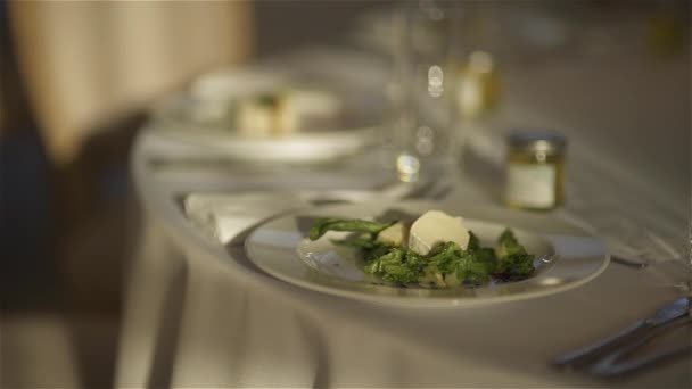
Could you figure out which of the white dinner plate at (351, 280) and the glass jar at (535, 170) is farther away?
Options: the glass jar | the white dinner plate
the glass jar
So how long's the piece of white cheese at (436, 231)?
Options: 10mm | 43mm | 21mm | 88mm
43mm
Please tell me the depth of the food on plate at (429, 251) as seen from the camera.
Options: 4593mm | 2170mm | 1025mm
1025mm
